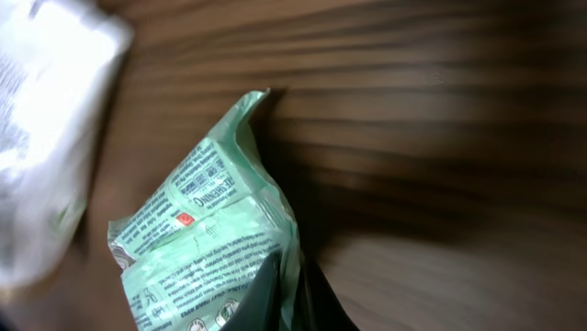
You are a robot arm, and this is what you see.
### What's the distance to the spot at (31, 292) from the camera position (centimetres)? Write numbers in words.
twenty-one centimetres

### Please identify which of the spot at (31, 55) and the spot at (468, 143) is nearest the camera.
the spot at (468, 143)

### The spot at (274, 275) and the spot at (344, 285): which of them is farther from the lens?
the spot at (344, 285)

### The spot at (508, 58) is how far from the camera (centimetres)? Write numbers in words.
seven centimetres

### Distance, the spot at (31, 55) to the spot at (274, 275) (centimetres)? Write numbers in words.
fourteen centimetres

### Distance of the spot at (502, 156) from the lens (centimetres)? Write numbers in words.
seven centimetres

